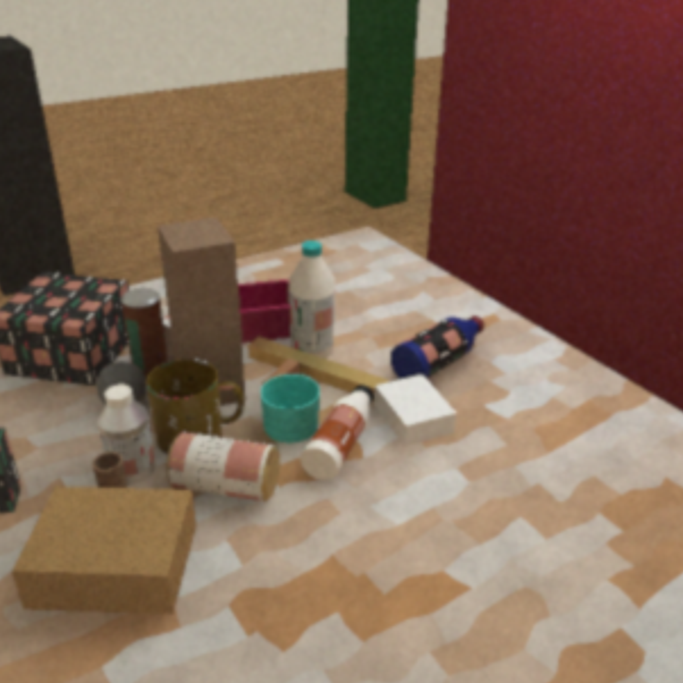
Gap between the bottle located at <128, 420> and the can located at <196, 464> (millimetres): 36 millimeters
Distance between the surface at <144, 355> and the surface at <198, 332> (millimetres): 136 millimeters
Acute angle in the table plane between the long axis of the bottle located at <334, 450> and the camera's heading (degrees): 21°
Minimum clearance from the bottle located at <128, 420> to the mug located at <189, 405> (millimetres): 16 millimeters
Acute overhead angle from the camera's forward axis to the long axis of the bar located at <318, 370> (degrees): 60°
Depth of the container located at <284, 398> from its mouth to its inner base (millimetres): 56 millimeters
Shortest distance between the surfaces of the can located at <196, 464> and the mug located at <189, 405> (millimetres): 10 millimeters
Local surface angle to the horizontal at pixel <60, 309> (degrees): 0°
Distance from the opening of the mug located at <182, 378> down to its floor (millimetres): 87 millimeters
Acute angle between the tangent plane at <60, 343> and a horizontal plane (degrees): 90°
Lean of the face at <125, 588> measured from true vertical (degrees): 0°
